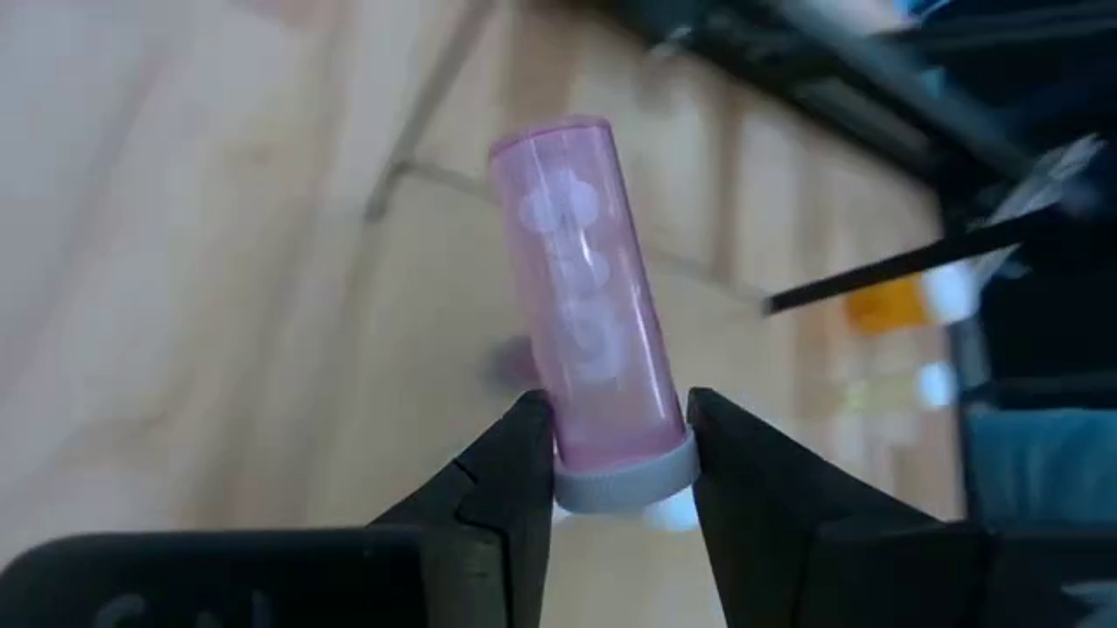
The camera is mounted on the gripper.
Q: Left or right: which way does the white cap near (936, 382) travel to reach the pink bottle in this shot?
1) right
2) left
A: 2
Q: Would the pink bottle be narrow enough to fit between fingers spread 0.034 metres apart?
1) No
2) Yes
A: 2
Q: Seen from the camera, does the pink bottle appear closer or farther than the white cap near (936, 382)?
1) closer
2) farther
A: 1
